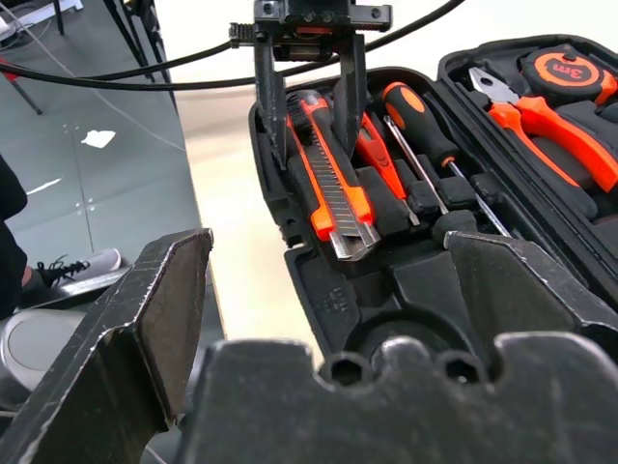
How far does the surface at x=275, y=118 sit from the knife at x=333, y=193? Roughly is fine. Answer: That's roughly 0.05 m.
How much distance lies between the orange-and-black screwdriver at x=415, y=127 and the surface at x=427, y=185, point to point? Roughly is fine. Answer: approx 0.05 m
How far away does the orange-and-black screwdriver at x=415, y=127 sit from the point where this was shot? Roughly is fine. Answer: Its depth is about 0.26 m.
Compare the knife at x=333, y=193 with the tape measure at x=565, y=68: which one is closer to the camera? Answer: The nearer one is the knife.
distance camera the surface at x=294, y=255
Roughly is fine. Answer: Close to 0.20 m.
quick q: the surface at x=269, y=232 under 0.18 m from the cam? Answer: no
Determine whether the surface at x=72, y=378 or the surface at x=427, y=185 is closer to the camera. Answer: Pretty sure it's the surface at x=72, y=378.
